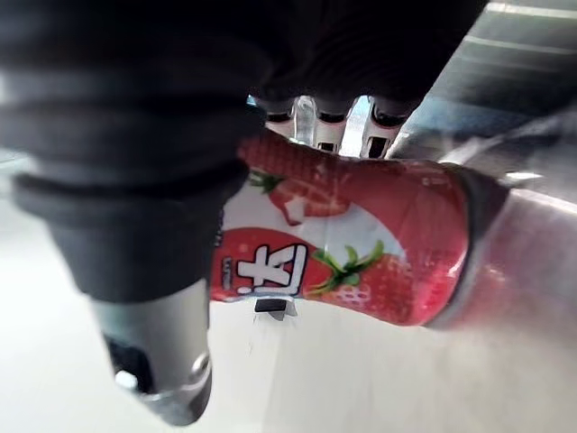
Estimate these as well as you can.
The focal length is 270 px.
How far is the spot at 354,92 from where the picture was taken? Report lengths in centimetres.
Roughly 8.4 cm.
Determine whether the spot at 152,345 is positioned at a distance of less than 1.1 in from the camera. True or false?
false
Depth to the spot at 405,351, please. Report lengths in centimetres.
13.3 cm, roughly.
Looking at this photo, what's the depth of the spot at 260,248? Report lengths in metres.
Roughly 0.089 m.
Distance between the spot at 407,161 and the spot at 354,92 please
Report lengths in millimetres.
approx 31 mm
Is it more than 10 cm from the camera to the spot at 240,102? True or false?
false
